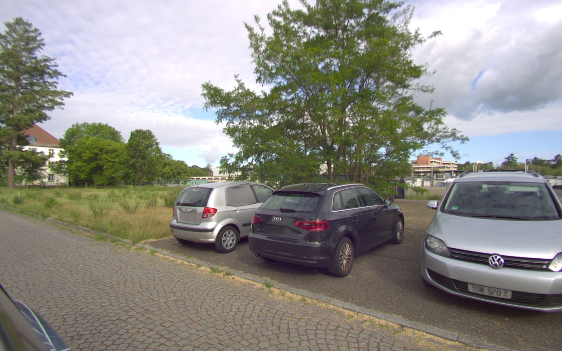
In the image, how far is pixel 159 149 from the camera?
57.9 metres

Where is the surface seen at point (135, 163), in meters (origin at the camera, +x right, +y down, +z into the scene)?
(-29.29, -2.36, 60.08)

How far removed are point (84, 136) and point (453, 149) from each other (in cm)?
8497

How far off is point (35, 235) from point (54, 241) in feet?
4.54

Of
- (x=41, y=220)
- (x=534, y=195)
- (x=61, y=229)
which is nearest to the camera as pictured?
(x=534, y=195)

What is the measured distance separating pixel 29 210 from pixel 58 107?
169 feet

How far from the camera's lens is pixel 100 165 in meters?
62.6

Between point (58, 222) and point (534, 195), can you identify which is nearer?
point (534, 195)

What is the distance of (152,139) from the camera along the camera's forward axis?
56.6m

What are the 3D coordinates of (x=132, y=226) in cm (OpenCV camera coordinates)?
(-441, 149, 889)

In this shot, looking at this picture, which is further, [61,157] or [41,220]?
[61,157]

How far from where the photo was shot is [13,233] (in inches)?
343

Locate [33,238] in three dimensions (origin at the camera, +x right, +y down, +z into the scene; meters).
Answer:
(-6.61, 1.64, 7.95)

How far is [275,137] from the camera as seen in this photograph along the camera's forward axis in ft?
33.8

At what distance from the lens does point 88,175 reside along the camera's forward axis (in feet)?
212

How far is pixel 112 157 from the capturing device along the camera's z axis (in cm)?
6275

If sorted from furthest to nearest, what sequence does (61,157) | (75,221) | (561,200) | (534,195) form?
1. (61,157)
2. (75,221)
3. (534,195)
4. (561,200)

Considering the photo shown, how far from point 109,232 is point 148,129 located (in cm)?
5454

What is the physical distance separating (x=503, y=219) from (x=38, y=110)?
66683 mm

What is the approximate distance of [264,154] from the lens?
11.9 metres

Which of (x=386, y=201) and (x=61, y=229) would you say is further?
(x=61, y=229)

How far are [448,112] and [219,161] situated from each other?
8581mm

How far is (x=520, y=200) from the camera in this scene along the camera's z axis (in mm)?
4860
